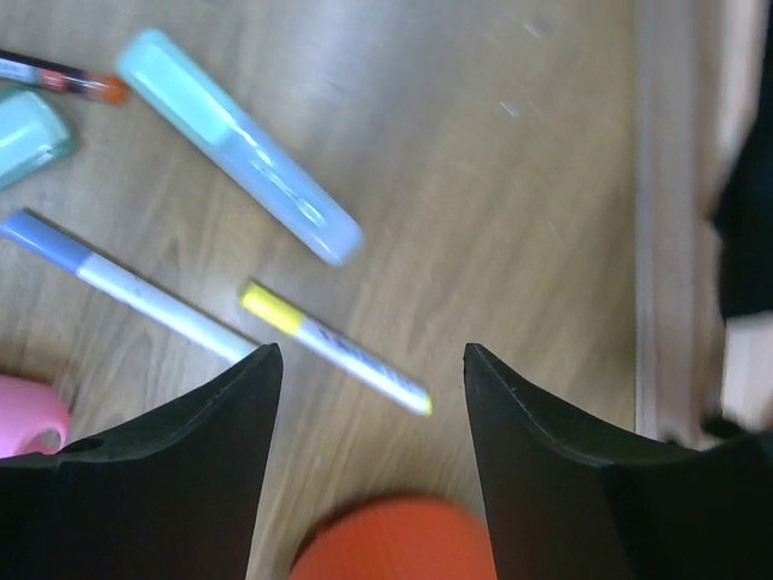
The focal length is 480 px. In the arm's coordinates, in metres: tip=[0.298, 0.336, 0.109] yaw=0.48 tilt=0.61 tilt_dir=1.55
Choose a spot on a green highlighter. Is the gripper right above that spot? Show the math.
Green highlighter: at (36, 135)
Spot straight below the gripper: (316, 271)
Gap right in the image ~ -0.102 m
Gap up in the image ~ 0.067 m
Image right, in the arm's axes = (cos(yaw), sin(yaw)) = (cos(0.48), sin(0.48)) = (0.887, 0.462)
Image up, in the arm's axes = (-sin(yaw), cos(yaw)) = (-0.462, 0.887)
Move = gap right * image right + gap up * image up = -0.102 * (0.887, 0.462) + 0.067 * (-0.462, 0.887) = (-0.121, 0.012) m
Goal = tip + move = (0.298, 0.336) + (-0.121, 0.012) = (0.177, 0.348) m
Distance to move = sqrt((-0.121)**2 + 0.012**2) = 0.122 m
Lined up (within 0.02 m)? 0.122 >= 0.02, so no
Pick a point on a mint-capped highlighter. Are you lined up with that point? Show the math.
Mint-capped highlighter: at (153, 67)
Spot straight below the gripper: (316, 271)
Gap right in the image ~ -0.058 m
Gap up in the image ~ 0.090 m
Image right, in the arm's axes = (cos(yaw), sin(yaw)) = (cos(0.48), sin(0.48)) = (0.887, 0.462)
Image up, in the arm's axes = (-sin(yaw), cos(yaw)) = (-0.462, 0.887)
Move = gap right * image right + gap up * image up = -0.058 * (0.887, 0.462) + 0.090 * (-0.462, 0.887) = (-0.093, 0.053) m
Goal = tip + move = (0.298, 0.336) + (-0.093, 0.053) = (0.205, 0.389) m
Distance to move = sqrt((-0.093)**2 + 0.053**2) = 0.107 m
Lined up (within 0.02 m)? 0.107 >= 0.02, so no
